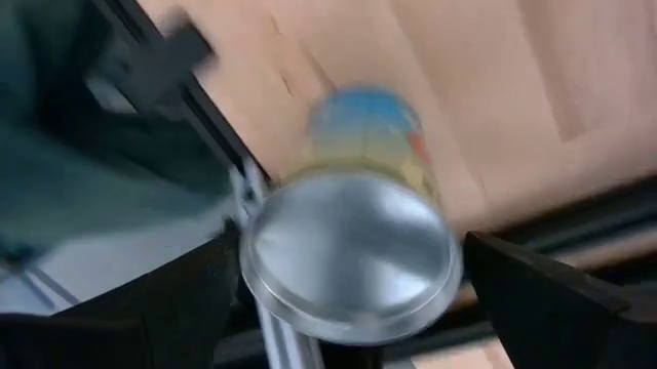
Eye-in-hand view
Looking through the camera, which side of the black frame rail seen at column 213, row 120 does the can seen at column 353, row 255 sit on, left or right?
right
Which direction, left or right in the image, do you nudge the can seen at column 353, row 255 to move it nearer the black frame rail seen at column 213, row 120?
left
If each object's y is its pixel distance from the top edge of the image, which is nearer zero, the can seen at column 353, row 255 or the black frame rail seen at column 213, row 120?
the black frame rail
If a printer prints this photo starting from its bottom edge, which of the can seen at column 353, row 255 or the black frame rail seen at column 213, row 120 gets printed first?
the can
